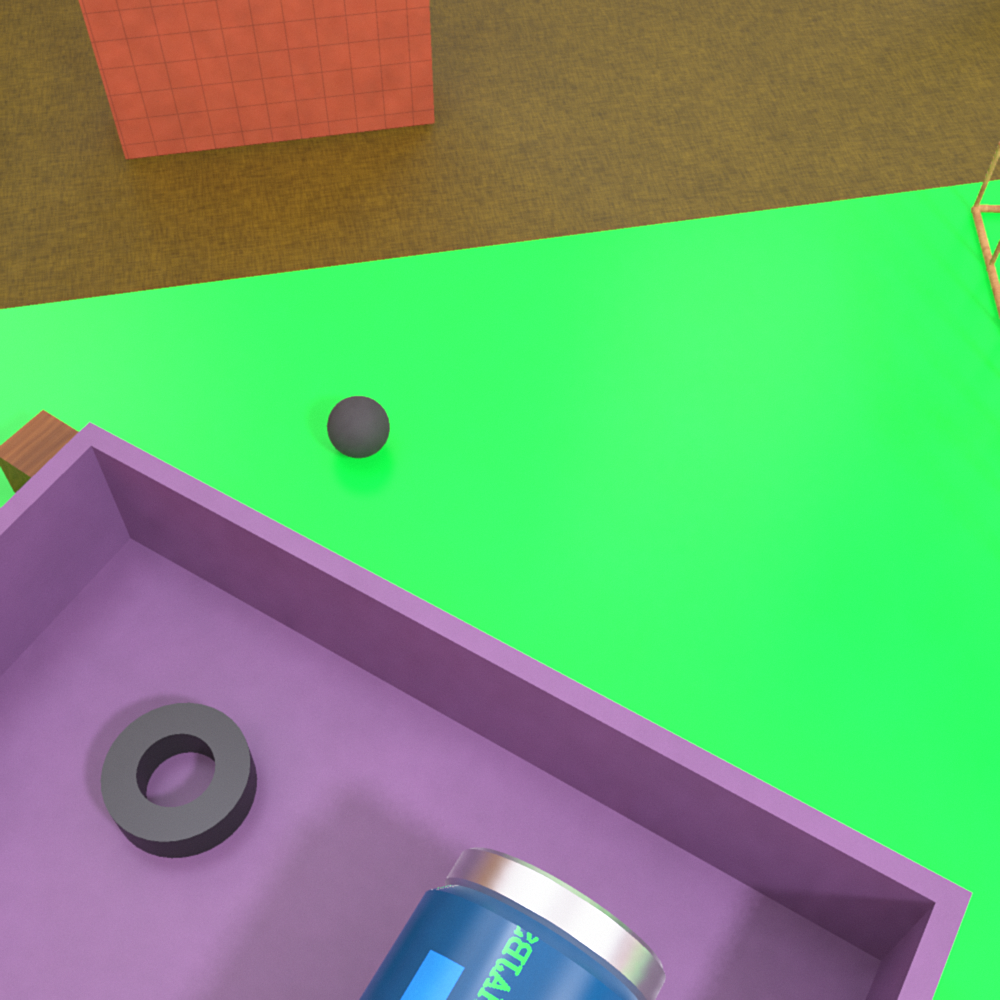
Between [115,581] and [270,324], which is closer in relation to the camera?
[115,581]

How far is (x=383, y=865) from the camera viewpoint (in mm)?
500

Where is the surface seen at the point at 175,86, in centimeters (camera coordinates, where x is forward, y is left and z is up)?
(195.6, 51.5, 65.6)

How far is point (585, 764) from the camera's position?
0.496 meters

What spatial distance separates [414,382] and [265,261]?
133.5cm

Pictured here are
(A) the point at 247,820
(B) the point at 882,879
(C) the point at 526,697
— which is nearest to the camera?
(B) the point at 882,879

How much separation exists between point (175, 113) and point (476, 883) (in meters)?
1.838

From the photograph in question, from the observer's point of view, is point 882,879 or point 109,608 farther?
point 109,608

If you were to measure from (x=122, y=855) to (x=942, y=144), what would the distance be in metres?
1.976

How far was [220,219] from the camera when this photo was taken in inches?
77.50

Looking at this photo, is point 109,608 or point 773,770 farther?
point 109,608

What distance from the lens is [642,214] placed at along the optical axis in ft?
6.506

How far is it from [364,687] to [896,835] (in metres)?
0.234

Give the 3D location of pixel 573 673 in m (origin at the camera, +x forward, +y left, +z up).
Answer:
(0.555, -0.033, -0.078)

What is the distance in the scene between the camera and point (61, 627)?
56.3 centimetres

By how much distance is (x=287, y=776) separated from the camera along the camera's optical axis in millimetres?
522

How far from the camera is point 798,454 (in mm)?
628

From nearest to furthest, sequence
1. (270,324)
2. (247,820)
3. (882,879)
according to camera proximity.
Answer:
1. (882,879)
2. (247,820)
3. (270,324)

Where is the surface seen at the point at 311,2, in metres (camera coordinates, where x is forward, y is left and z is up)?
(1.885, 0.288, 0.761)

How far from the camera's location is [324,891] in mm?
494

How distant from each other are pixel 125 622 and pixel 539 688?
8.31 inches

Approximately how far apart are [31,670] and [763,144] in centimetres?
180.3

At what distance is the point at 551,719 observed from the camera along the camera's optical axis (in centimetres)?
48.2
